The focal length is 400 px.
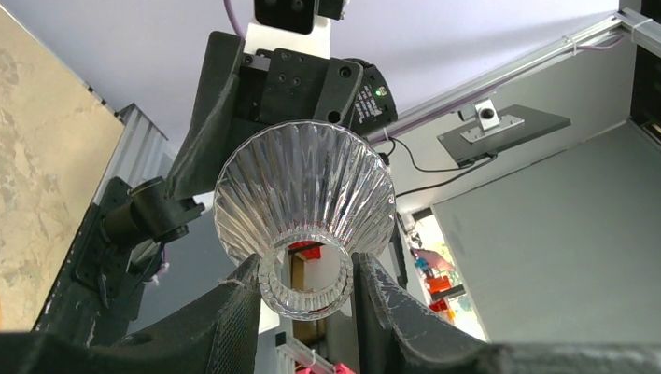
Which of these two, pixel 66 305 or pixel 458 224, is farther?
pixel 458 224

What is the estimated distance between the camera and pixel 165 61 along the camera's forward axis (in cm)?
73.5

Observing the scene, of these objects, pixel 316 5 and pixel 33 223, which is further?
pixel 33 223

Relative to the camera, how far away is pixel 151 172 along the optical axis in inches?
29.64

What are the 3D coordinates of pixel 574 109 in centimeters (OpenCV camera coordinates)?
(189.6, -60.1, 307.2)

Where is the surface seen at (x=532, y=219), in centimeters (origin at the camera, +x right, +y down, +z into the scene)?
(154.6, 25.0, 302.8)

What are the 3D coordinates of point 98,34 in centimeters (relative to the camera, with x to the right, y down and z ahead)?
(-39.7, -26.0, 69.1)

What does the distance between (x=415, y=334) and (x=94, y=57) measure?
2.673 ft

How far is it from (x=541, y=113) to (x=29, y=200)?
0.877 meters

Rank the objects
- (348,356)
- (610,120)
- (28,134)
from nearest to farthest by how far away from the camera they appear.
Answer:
(28,134) < (348,356) < (610,120)

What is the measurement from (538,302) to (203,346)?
3002 millimetres

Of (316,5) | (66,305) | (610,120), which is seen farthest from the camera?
(610,120)

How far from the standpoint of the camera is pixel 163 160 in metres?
0.808

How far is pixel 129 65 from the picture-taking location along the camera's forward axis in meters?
0.732

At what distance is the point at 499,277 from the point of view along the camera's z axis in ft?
9.314

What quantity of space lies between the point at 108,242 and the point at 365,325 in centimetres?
57.3

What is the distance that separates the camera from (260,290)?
0.428 ft

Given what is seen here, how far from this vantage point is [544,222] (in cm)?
297.6

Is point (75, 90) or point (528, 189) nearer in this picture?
point (75, 90)

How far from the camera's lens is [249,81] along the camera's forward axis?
0.274 metres

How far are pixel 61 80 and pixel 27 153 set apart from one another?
171mm

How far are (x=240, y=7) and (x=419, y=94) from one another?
39.0cm

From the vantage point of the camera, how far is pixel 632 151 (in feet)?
10.103
